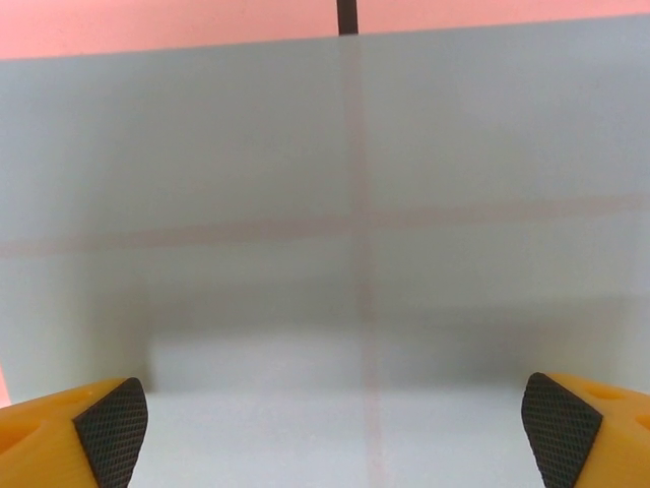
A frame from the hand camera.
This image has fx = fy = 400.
Prompt: What's the distance between the paper at <345, 203> and point <579, 143>? No need to be exact. Write numbers in words.
Response: Fifty-two millimetres

Prompt: What's the camera depth reading for point <633, 370>? No need to be exact. Write numbers in words.
Response: Ninety-nine millimetres

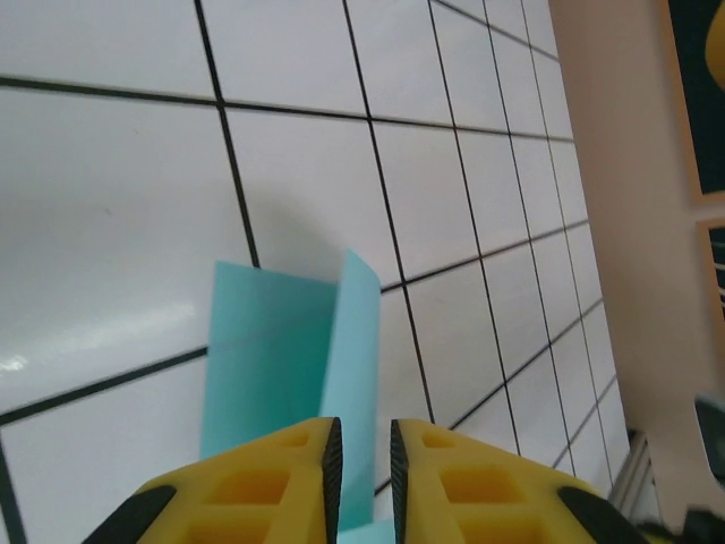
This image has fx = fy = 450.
Prompt: What's the distance between the paper at <272, 363> and point <315, 469>? No need to be exact. Write numbers in words.
Response: One hundred thirty-two millimetres

Prompt: What's the camera depth reading for the paper at <272, 363>? No need to be exact. Write numbers in words.
Response: One hundred ninety-seven millimetres

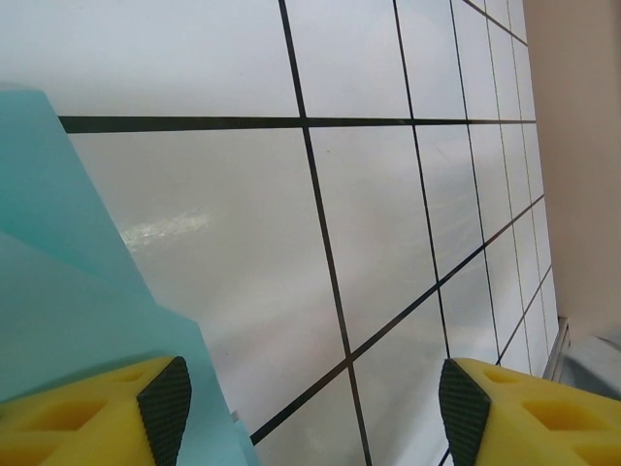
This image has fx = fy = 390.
Prompt: What's the distance between point <117, 209> and point <114, 124>? No need to be exact. Write numbers in words.
Response: Twenty-one millimetres

Prompt: What's the camera depth reading for the tiled counter at <388, 243>? No need to be exact. Write numbers in words.
Response: One hundred ninety-four millimetres

